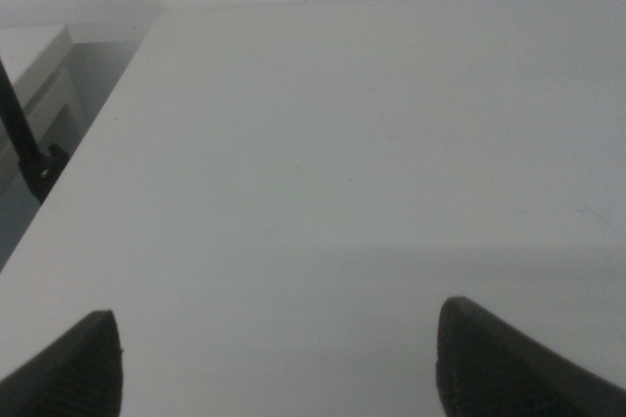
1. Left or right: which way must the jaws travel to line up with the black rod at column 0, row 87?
left
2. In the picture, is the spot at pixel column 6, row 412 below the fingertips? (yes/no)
Yes.
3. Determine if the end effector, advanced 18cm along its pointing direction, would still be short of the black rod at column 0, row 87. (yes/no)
Yes.
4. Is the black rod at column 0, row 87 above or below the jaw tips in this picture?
Above.
